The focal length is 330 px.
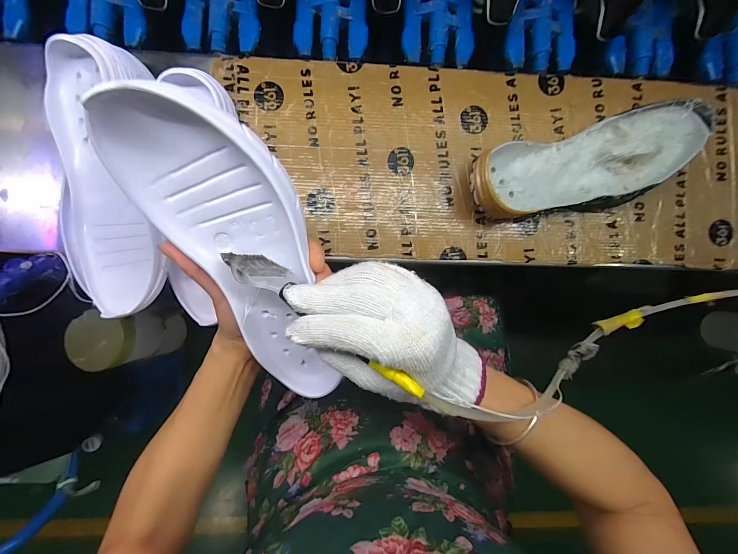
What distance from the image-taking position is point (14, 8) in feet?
1.32

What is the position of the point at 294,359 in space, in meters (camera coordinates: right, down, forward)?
(-0.068, 0.075, 0.299)

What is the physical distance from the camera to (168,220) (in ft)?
0.77

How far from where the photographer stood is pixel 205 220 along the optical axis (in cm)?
24.3

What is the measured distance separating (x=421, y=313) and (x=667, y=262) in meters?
0.42

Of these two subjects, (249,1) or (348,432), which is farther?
(249,1)

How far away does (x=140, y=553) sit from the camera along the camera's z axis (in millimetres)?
278

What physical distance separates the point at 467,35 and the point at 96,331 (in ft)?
1.96

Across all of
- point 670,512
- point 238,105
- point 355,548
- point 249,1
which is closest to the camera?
point 355,548

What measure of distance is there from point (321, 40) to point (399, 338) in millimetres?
413

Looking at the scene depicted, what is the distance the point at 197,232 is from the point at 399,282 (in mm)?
155

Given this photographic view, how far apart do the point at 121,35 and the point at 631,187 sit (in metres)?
0.65

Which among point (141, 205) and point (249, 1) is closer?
point (141, 205)

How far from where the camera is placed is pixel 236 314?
0.876ft

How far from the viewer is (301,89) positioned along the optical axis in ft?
1.26

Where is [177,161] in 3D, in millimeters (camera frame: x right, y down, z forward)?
(-126, -76, 216)

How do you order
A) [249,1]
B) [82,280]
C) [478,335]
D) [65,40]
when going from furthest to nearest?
[478,335], [249,1], [82,280], [65,40]

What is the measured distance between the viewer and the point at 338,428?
0.38 meters

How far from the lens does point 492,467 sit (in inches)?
17.10

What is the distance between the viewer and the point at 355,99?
1.278 ft

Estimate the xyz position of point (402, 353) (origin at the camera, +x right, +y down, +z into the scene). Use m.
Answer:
(0.019, 0.045, 0.194)

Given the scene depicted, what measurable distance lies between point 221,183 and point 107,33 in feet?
1.20

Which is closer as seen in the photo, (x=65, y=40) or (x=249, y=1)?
(x=65, y=40)
